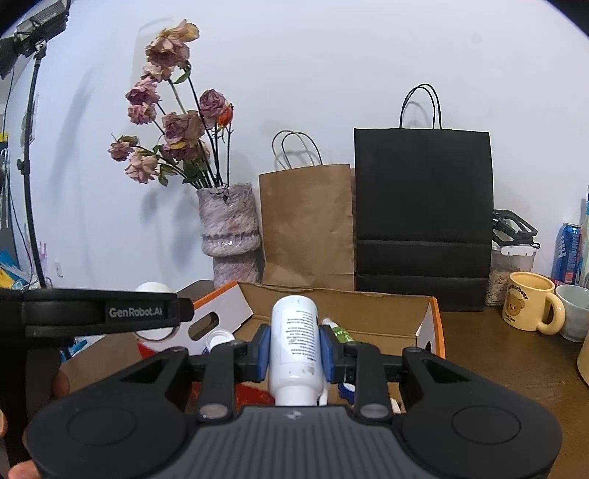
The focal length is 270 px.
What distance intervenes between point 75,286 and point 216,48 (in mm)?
1280

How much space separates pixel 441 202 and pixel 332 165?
22.1cm

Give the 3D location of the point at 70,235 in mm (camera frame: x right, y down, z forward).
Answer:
(-1083, -146, 982)

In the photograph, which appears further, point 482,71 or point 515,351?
point 482,71

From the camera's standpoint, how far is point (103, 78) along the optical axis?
2.211 ft

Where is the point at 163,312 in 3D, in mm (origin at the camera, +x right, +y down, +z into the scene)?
(-69, 24, 129)

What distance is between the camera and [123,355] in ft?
1.202

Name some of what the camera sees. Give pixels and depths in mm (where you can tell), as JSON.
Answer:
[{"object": "white cap", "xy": [219, 338]}, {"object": "white bottle", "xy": [294, 343], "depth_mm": 119}]

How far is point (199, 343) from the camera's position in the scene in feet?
1.190

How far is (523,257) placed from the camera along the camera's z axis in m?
0.380

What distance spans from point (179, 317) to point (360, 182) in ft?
1.296

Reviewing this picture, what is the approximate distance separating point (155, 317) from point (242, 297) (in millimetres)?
352

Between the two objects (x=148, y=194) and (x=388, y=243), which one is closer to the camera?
(x=388, y=243)

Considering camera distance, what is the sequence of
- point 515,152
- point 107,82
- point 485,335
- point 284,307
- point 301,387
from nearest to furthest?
point 301,387 → point 284,307 → point 485,335 → point 515,152 → point 107,82

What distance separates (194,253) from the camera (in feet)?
2.445

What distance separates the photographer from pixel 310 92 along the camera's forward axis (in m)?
0.520

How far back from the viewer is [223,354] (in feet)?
0.282

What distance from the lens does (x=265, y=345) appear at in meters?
0.119
